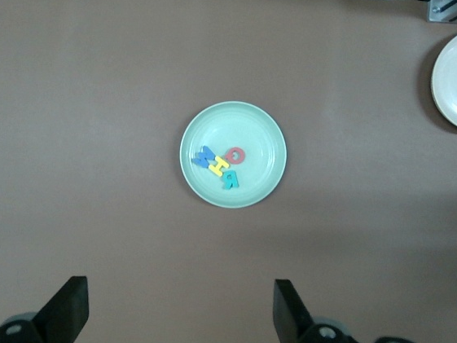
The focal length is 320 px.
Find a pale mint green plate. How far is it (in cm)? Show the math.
Position in the image: (228, 125)
Opposite edges: (195, 192), (270, 116)
Apparent span = √((270 - 195)² + (192 - 116)²) = 107 px
True span ≈ 20.0 cm
Distance = focal length · true span / apparent span = 320 · 20.0 / 107 = 59.8 cm
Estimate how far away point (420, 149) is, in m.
0.615
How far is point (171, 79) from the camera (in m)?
0.614
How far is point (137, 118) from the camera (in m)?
0.617
